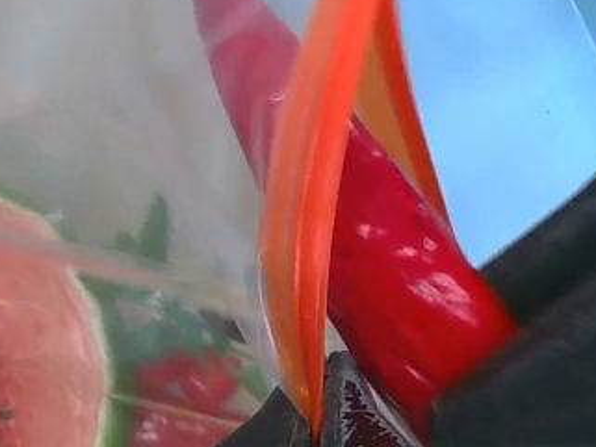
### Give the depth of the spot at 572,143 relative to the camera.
Maybe 39.6cm.

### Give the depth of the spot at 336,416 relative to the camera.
Maybe 10.4cm.

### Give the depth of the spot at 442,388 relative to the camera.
Maybe 12.5cm.

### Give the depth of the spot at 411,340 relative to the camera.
Maybe 12.4cm.

